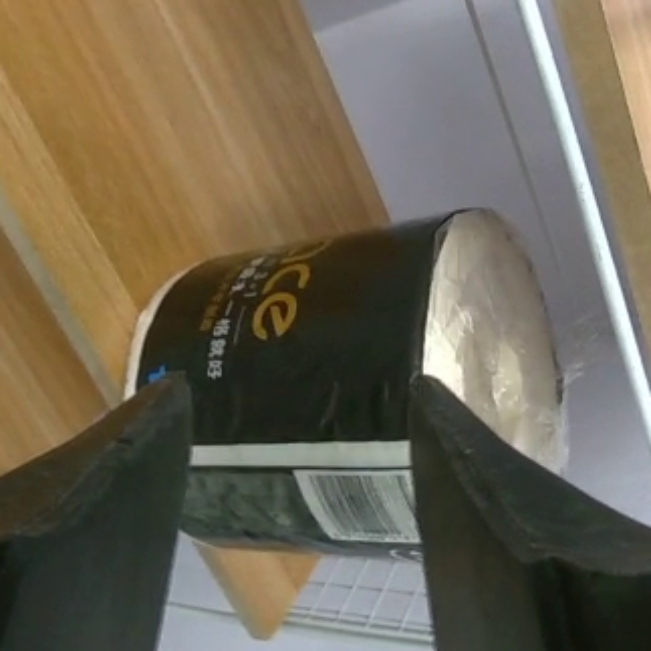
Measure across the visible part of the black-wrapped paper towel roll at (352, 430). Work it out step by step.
Actual size ~ 8.8 cm
Opposite edges: (317, 242), (376, 552)
Apparent size = sqrt((376 - 317)**2 + (552 - 242)**2) = 316 px
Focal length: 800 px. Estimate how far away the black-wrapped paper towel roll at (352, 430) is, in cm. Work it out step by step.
Depth = focal length * actual size / apparent size = 800 * 8.8 / 316 = 22.3 cm
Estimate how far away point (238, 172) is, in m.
0.310
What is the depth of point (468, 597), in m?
0.084
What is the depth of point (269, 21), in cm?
34.1
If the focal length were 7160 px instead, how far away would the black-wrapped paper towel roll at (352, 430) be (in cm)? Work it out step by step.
Depth = focal length * actual size / apparent size = 7160 * 8.8 / 316 = 199.4 cm
